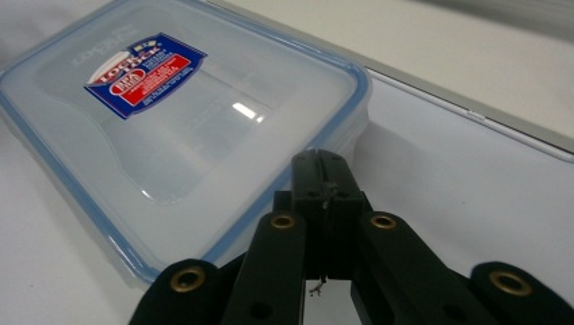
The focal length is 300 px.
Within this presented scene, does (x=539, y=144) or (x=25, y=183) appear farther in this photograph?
(x=25, y=183)

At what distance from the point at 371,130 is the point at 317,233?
0.13 m

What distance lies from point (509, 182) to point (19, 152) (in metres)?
0.34

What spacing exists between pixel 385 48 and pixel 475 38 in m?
0.06

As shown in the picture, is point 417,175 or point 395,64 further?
point 395,64

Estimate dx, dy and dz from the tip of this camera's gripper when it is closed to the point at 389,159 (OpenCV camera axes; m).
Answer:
(0.055, -0.008, 0.069)

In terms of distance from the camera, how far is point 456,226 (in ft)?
0.50

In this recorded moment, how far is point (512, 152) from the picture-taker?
0.17 meters

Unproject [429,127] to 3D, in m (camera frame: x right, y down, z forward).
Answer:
(0.093, -0.022, 0.190)

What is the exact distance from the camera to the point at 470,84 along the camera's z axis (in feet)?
0.61

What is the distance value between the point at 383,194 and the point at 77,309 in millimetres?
179

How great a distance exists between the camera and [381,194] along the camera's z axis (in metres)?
0.17

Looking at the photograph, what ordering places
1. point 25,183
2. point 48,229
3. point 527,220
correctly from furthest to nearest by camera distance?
point 25,183 → point 48,229 → point 527,220

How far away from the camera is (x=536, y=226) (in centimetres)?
14.7

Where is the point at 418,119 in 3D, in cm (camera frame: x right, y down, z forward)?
(8.8, -2.8, 19.5)

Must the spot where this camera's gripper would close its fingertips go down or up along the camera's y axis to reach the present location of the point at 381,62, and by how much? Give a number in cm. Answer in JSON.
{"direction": "up", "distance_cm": 7.8}

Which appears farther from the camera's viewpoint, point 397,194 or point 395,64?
point 395,64

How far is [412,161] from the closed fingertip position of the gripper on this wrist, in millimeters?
95

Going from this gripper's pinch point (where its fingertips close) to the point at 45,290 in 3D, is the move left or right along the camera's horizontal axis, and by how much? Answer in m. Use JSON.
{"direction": "left", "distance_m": 0.145}

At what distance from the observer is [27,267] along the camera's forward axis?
0.17m

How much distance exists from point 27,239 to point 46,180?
0.04m

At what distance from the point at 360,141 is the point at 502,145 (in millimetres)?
83

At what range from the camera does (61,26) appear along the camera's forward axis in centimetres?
33.8

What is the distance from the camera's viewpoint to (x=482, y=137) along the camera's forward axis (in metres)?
0.18

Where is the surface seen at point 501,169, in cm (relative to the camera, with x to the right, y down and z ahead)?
(12.3, 0.4, 16.7)

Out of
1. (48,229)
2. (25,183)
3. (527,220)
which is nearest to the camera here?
(527,220)

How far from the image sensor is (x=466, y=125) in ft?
0.61
